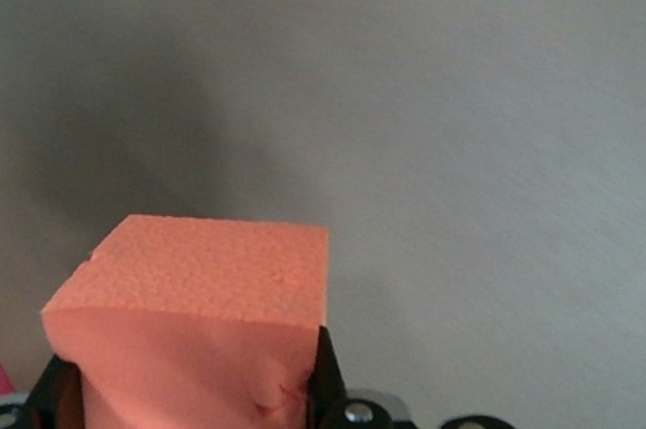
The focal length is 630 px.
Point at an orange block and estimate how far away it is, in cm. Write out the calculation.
Location: (196, 294)
Endpoints: (78, 364), (313, 364)
Apparent span = 313 - 78 = 235 px
Actual span ~ 5.1 cm
Distance = focal length * actual span / apparent span = 630 * 5.1 / 235 = 13.7 cm
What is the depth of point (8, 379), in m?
0.31
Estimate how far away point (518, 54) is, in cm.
25.4
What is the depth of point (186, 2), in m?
0.28
